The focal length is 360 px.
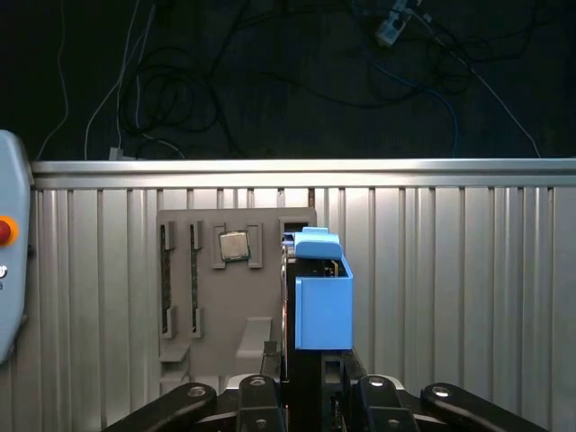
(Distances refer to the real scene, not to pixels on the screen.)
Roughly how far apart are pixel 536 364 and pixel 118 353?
0.560 meters

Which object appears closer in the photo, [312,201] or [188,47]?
[312,201]

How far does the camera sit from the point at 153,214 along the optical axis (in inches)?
18.39

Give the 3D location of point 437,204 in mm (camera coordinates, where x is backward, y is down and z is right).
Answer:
(-469, -21, 198)

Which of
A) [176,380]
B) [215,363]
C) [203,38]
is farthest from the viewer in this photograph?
[203,38]

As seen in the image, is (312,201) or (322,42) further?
(322,42)

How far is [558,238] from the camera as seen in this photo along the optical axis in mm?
470

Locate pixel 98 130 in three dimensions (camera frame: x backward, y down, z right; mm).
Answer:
(-1301, -331, -698)

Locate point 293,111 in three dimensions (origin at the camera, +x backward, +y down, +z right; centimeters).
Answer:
(-129.5, -39.9, 2.1)

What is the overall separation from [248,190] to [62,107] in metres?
1.202

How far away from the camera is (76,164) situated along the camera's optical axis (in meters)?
0.465

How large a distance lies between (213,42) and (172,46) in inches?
6.01

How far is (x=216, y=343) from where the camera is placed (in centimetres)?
46.3

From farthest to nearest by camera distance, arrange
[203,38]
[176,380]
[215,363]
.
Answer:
[203,38] → [215,363] → [176,380]

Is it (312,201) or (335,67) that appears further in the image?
(335,67)

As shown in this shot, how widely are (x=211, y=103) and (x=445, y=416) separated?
1.325 meters

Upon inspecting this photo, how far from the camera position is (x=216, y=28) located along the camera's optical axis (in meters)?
1.283

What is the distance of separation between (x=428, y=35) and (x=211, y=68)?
0.802 m

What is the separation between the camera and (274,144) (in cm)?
129.8

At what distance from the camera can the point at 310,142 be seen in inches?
51.15

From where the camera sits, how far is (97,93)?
51.13 inches

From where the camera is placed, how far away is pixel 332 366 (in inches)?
5.08

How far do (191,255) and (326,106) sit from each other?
1.007 meters
